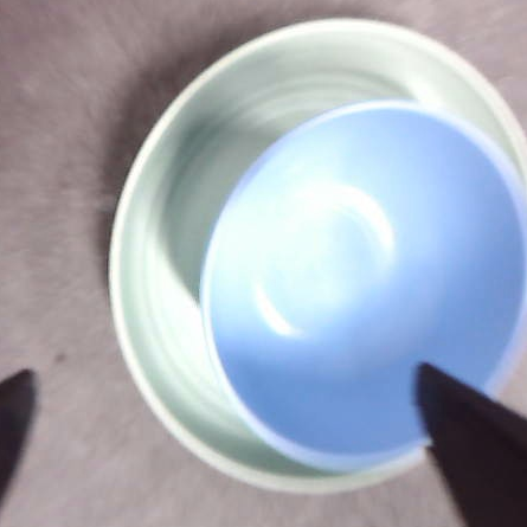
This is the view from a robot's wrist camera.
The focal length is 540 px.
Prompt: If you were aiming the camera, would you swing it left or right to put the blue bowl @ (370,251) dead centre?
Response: right

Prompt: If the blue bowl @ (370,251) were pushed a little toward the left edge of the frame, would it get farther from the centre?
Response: no

